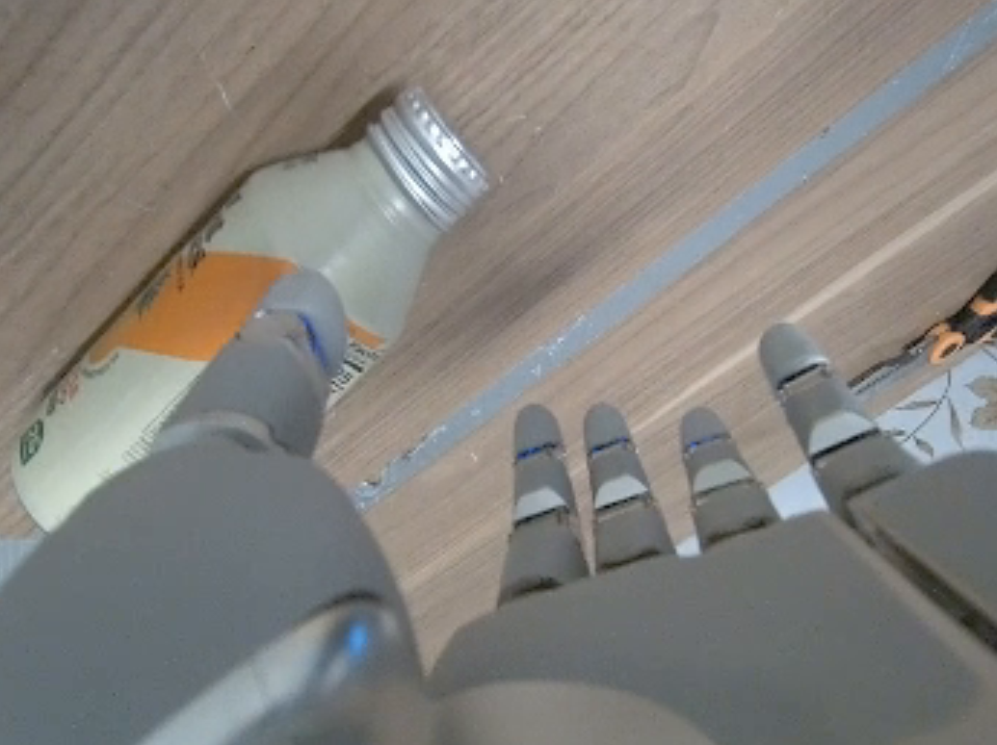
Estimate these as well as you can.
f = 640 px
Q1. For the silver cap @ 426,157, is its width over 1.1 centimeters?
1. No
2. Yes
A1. 2.

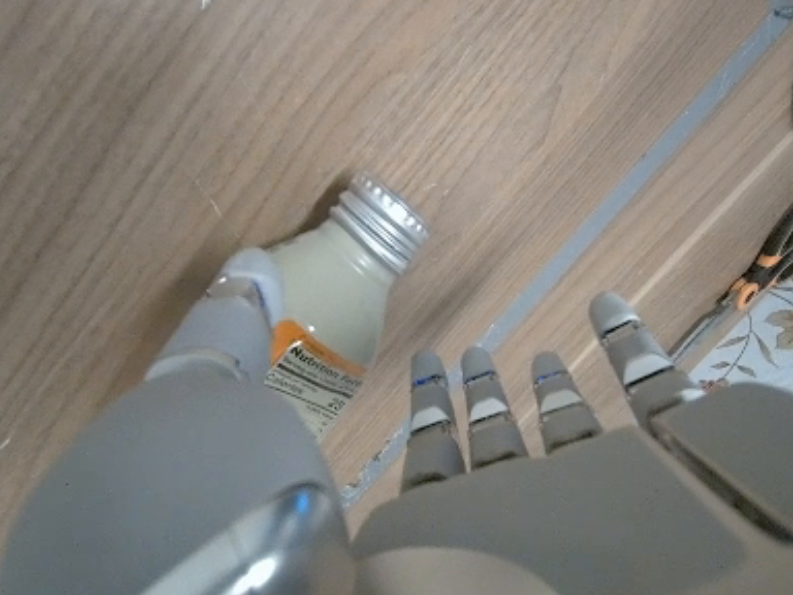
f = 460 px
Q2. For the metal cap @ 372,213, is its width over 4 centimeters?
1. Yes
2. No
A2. 2.

